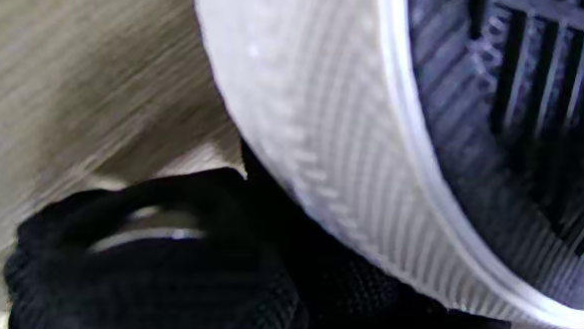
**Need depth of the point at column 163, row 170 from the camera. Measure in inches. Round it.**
4 inches

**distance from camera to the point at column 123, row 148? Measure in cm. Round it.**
10 centimeters

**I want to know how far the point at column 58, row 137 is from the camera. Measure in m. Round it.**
0.09 meters

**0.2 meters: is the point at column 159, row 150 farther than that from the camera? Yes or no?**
No

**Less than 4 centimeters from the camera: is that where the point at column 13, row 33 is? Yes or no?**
No

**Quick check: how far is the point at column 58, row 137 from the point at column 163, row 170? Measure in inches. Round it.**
1 inch

